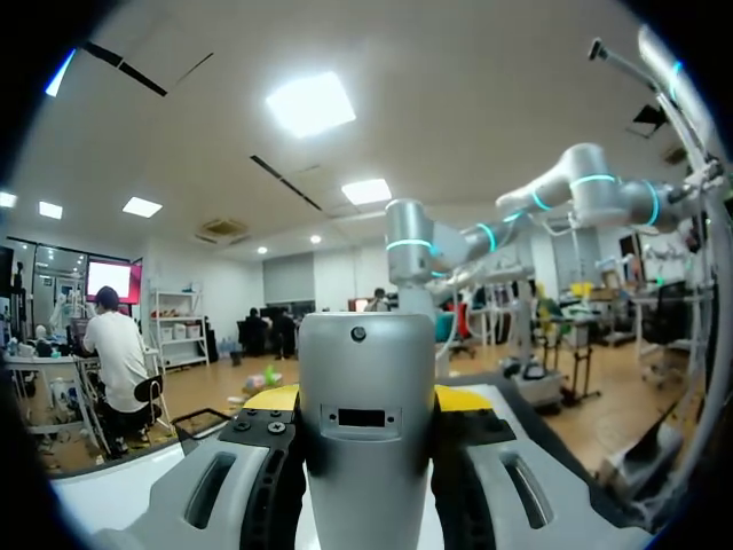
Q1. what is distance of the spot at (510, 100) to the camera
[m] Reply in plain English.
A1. I'd say 1.42m.

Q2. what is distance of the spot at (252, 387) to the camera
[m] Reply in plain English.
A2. I'd say 2.25m.

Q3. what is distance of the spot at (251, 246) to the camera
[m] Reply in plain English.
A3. I'd say 4.76m.

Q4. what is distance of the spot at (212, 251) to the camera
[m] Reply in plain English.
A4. I'd say 4.64m.

